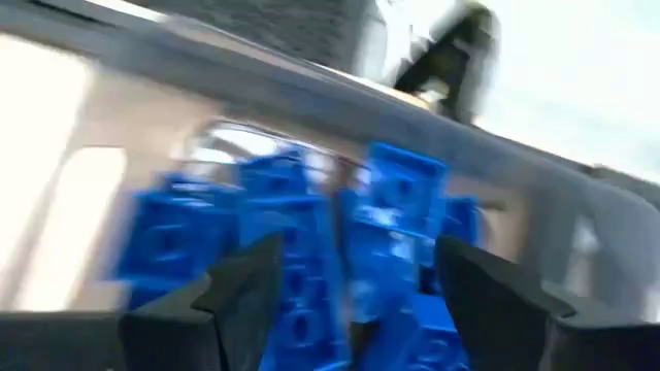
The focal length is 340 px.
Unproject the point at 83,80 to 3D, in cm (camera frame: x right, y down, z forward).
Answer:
(-11.2, -4.8, 14.9)

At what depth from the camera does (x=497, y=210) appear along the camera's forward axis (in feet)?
0.617

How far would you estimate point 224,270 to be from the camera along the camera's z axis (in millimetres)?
74

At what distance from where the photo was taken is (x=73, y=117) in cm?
14.8

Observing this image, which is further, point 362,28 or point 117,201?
point 362,28

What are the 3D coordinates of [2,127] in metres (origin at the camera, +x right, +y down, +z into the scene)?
(-0.141, -0.026, 0.142)

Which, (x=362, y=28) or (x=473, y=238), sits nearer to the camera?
(x=473, y=238)

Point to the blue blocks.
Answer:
(308, 247)

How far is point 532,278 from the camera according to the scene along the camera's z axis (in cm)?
7.4

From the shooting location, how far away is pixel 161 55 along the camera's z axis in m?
0.140

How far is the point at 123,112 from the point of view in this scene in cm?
15.2

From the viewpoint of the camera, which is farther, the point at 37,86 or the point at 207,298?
the point at 37,86

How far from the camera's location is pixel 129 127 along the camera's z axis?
15.3cm

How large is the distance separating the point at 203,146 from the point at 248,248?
0.088m

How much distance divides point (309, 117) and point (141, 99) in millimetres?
78

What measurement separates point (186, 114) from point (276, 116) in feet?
0.140

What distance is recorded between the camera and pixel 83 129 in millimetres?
149
